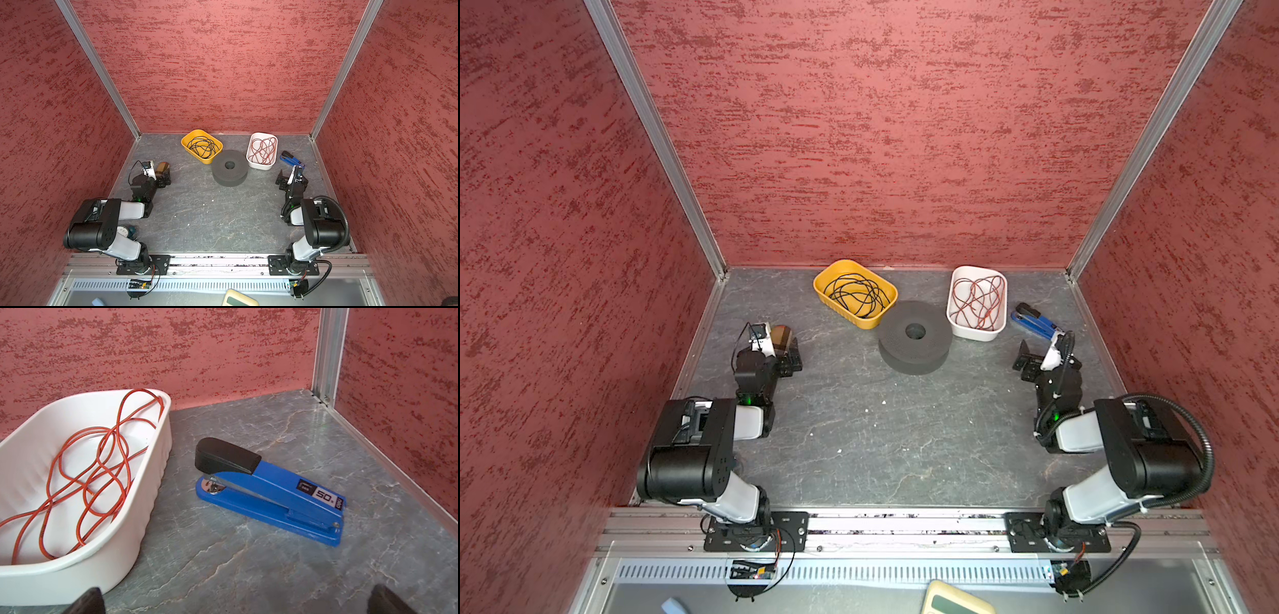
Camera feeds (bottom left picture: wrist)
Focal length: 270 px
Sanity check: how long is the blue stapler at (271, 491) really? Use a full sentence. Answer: Physically, the blue stapler at (271, 491) is about 140 mm in length.
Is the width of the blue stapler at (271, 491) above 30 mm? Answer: yes
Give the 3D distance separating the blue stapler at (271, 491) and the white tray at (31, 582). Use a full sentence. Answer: The distance separating the blue stapler at (271, 491) and the white tray at (31, 582) is roughly 181 mm.
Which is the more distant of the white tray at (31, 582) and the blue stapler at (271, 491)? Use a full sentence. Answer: In terms of distance to the camera, between the white tray at (31, 582) and the blue stapler at (271, 491) the larger belongs to the blue stapler.
